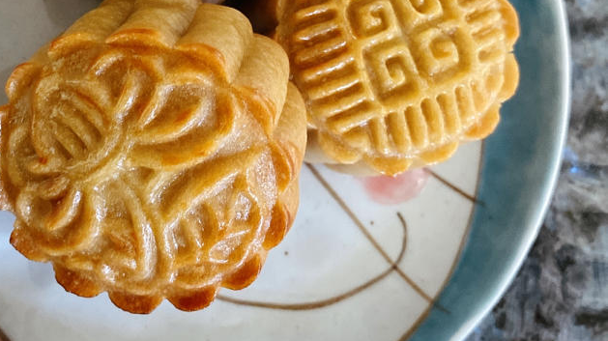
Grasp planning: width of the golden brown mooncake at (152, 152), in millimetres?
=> Around 56 mm.
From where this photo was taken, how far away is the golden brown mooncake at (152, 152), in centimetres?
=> Around 16.8 cm.
